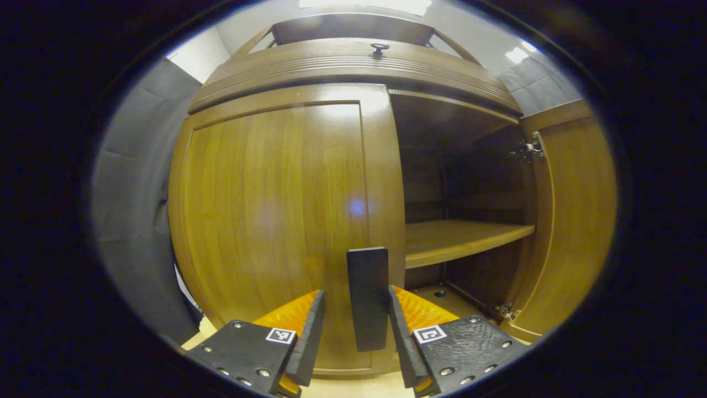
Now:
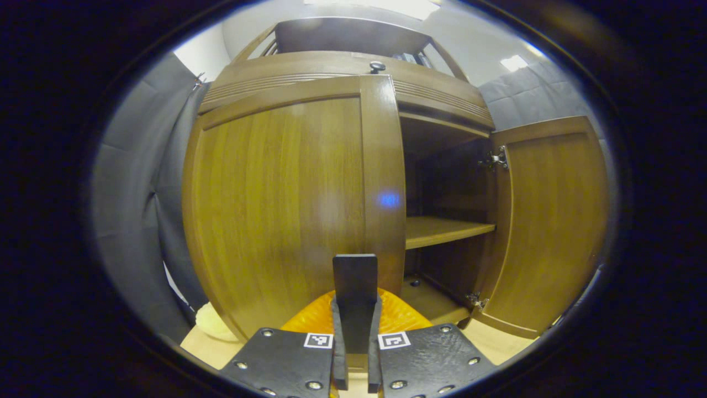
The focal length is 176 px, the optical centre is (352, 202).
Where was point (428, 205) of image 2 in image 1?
[456, 206]
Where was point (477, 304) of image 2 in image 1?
[507, 316]
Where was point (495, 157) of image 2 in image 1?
[529, 145]
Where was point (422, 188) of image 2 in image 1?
[448, 187]
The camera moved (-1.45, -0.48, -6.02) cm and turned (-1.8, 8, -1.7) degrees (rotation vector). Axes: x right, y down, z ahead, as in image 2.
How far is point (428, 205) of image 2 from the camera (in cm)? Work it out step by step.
In image 1: (456, 206)
Lens distortion: too large to triangulate
Estimated depth ≈ 57.7 cm
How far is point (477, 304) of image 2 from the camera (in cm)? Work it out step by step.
In image 1: (507, 316)
Lens distortion: too large to triangulate
Estimated depth ≈ 30.1 cm
